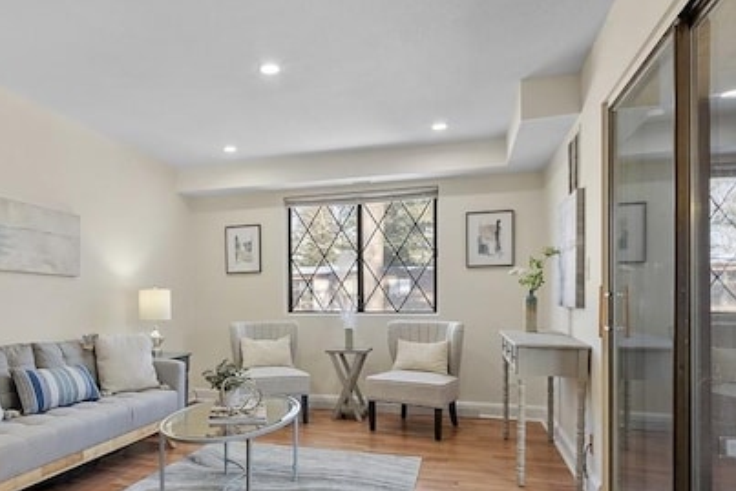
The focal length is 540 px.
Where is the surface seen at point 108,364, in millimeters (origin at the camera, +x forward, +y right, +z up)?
(3610, -1879, -856)

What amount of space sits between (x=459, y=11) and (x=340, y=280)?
10.6 feet

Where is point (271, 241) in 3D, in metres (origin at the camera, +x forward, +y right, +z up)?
(5.68, -1.05, 0.03)

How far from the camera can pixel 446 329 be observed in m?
4.99

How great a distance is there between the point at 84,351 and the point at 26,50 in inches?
79.7

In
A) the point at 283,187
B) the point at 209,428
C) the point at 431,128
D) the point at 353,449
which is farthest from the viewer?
the point at 283,187

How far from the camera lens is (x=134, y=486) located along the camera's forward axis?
292cm

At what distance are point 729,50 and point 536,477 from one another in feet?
8.32

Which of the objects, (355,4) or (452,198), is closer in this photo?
(355,4)

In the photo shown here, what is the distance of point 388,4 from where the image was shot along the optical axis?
2.73 meters

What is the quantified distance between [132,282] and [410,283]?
269 cm

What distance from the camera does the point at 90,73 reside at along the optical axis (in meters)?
3.24

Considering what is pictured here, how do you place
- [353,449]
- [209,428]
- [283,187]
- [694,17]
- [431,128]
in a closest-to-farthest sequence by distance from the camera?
[694,17]
[209,428]
[353,449]
[431,128]
[283,187]

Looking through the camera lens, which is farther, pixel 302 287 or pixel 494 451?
pixel 302 287

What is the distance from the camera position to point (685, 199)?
6.72ft

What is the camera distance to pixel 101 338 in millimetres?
3678

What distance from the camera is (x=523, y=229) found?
5.25 m

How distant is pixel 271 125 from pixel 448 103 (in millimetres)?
1359

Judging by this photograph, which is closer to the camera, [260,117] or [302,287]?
[260,117]

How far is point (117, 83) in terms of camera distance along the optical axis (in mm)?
3396

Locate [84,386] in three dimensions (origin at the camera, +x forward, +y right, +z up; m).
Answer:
(3.26, -1.87, -0.93)

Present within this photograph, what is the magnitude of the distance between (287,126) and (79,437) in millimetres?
2798

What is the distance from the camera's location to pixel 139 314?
4.54 metres
